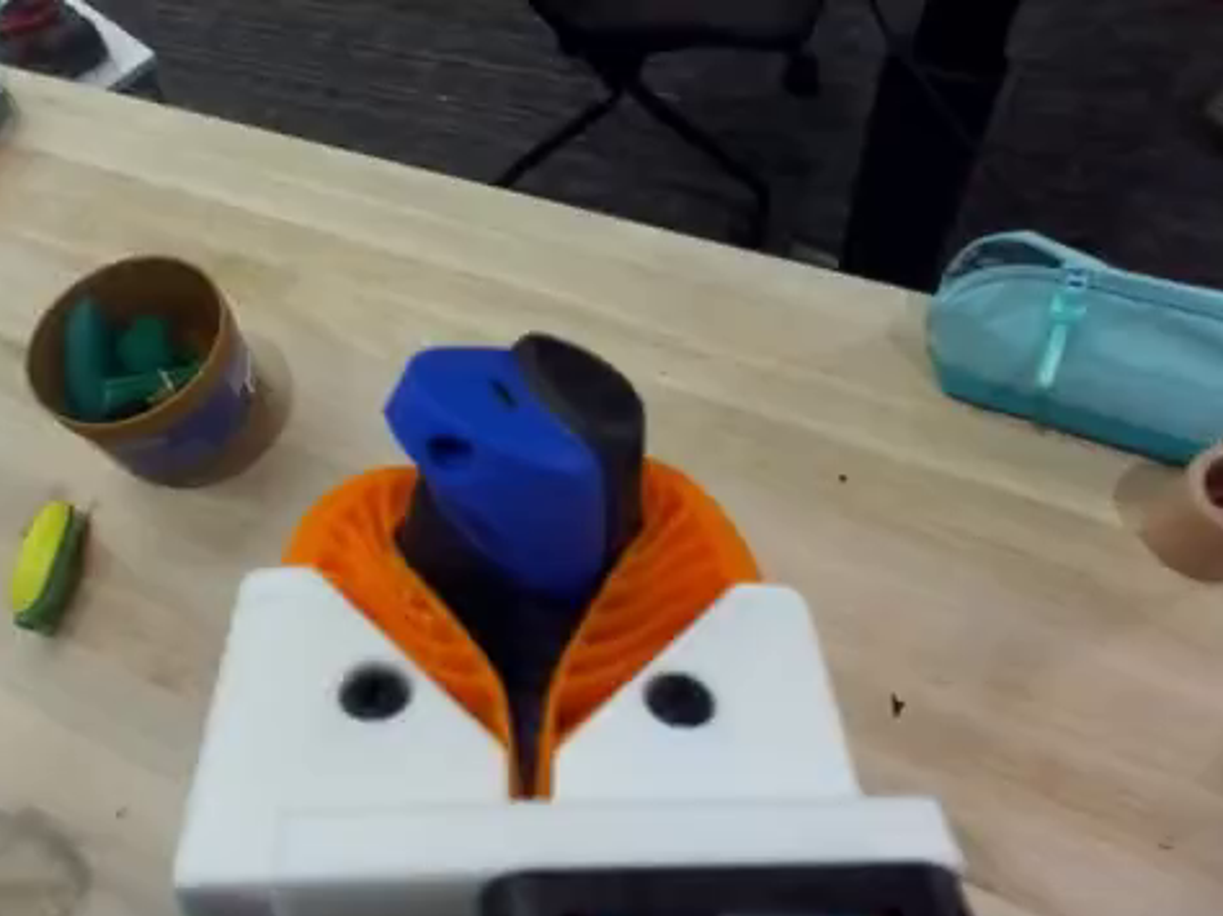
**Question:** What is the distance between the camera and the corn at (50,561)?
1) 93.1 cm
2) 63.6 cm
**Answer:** 2

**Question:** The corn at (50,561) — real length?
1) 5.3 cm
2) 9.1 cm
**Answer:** 2

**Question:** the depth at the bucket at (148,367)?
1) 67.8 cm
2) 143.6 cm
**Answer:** 1

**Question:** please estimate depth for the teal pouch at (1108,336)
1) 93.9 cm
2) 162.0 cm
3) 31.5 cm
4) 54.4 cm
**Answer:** 4

